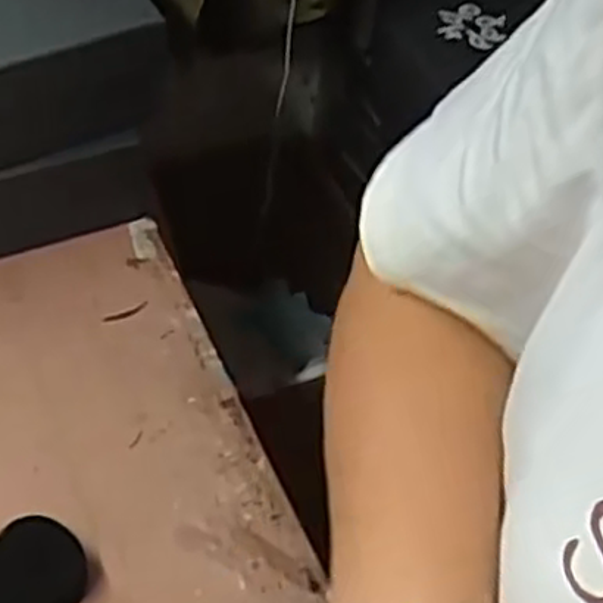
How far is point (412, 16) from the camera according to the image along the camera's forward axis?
1.220 meters

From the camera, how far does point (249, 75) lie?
122.4 cm

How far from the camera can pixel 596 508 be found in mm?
268

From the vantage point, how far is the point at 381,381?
0.379 meters

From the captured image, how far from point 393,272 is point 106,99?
45.9 centimetres

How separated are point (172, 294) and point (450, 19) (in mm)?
528

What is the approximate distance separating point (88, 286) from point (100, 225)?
6.7 cm

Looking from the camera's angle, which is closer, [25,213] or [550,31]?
[550,31]

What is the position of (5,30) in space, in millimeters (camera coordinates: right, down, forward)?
(-219, -200, 715)

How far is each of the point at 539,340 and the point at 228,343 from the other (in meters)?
1.078

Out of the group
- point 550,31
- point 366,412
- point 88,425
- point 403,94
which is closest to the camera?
point 550,31

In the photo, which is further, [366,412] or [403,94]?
[403,94]

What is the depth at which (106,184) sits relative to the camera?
81.9 centimetres

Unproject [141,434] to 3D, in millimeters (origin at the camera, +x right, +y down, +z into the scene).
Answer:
(-121, 100, 734)

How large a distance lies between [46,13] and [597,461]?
1.967 ft

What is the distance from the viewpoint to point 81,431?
0.728 m

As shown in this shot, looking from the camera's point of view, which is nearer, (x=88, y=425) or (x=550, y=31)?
(x=550, y=31)

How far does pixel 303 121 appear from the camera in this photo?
142.2 centimetres

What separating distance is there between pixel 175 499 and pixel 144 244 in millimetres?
248

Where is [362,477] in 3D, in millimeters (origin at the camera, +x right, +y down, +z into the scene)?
(22, 64, 364)

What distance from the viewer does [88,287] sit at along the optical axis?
80.8 centimetres

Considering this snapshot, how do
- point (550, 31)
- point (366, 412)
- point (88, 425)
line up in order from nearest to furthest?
point (550, 31) → point (366, 412) → point (88, 425)

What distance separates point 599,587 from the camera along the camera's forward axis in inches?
10.45
